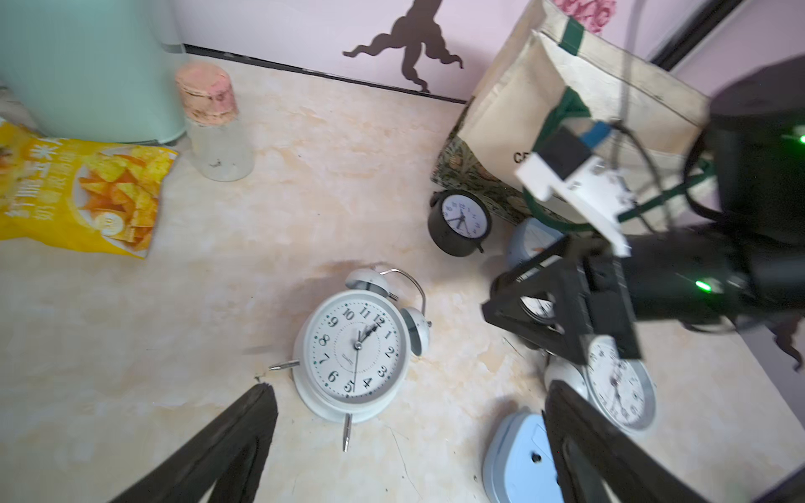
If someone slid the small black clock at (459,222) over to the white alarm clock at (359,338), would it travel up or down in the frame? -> down
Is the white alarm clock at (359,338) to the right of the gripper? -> No.
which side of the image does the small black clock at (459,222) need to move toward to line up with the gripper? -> left
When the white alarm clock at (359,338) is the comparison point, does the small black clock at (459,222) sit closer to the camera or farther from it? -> farther
